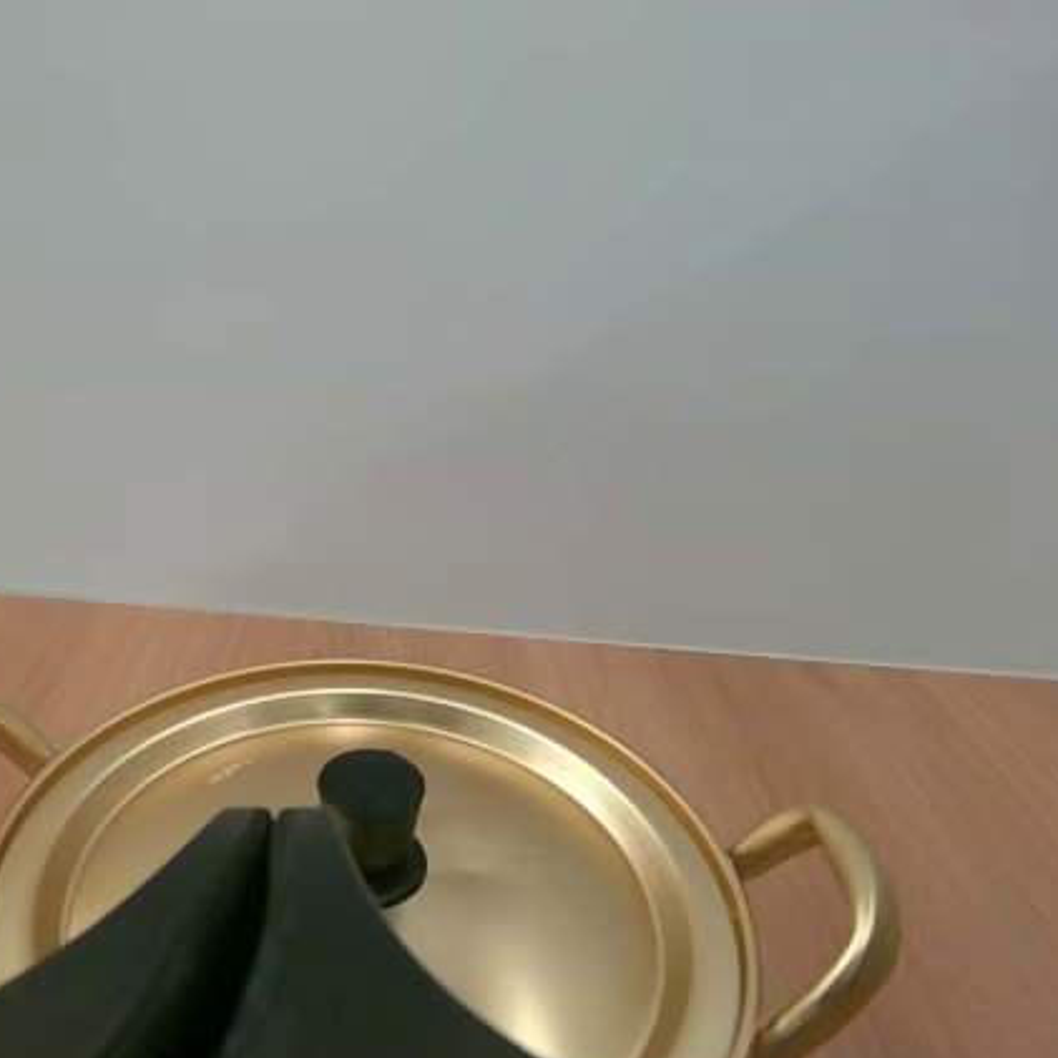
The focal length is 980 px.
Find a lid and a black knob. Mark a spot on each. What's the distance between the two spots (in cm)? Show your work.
Lid: pixel (576, 910), depth ≈ 22.0 cm
Black knob: pixel (370, 785), depth ≈ 21.1 cm
Offset in the image plane ≈ 5.5 cm
Depth offset = 22.0 - 21.1 = 0.9 cm
Distance = √(offset in the image plane² + depth offset²) = √(5.5² + 0.9²) = 5.6 cm
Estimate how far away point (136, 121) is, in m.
0.345
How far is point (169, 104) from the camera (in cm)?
34.2
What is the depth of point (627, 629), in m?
0.444
